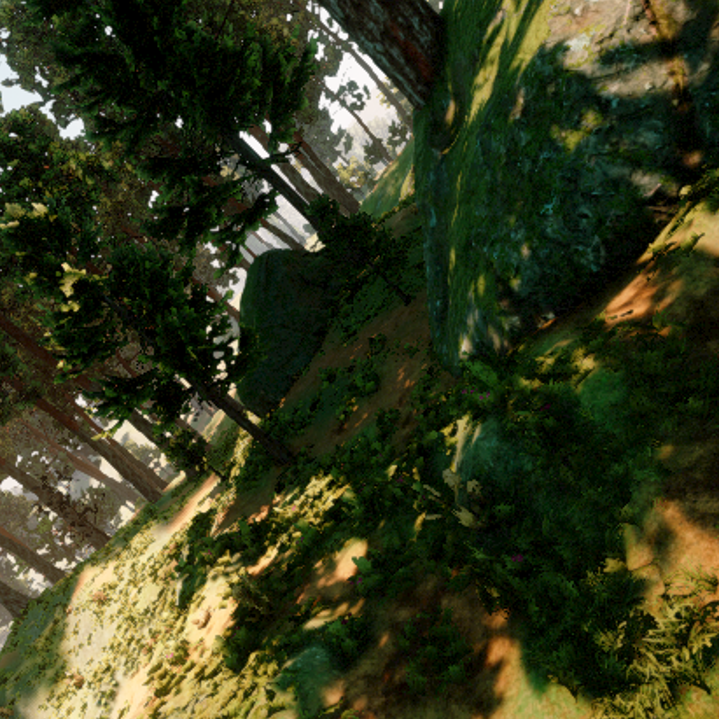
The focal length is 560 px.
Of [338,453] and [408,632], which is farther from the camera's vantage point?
[338,453]

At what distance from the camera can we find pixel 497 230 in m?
8.46

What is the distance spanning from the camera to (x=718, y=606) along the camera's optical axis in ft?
11.7

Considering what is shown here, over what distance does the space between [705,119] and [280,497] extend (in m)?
10.4

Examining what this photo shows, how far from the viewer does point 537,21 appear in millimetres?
8114

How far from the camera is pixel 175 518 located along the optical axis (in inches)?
943

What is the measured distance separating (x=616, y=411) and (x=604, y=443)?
313mm

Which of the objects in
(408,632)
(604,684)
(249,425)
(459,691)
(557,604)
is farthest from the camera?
(249,425)

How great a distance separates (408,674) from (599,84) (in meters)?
6.99

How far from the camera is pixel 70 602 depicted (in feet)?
76.4

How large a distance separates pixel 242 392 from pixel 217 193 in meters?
6.13

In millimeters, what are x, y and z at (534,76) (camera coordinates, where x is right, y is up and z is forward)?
(2230, 3678, 7825)

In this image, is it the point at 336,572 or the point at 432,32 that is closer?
the point at 336,572

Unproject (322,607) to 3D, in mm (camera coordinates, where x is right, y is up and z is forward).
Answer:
(-551, -3551, 7771)

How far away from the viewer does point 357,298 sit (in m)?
17.4

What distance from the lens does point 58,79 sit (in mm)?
50383

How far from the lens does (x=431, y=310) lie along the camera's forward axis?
40.0 ft

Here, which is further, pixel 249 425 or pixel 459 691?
pixel 249 425

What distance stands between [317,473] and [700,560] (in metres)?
9.37

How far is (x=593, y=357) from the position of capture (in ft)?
19.5

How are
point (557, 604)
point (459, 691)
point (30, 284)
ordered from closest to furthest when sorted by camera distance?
point (557, 604) < point (459, 691) < point (30, 284)

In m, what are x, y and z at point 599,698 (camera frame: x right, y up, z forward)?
(1.57, -2.27, 3.81)

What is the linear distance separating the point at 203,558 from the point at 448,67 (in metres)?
11.4
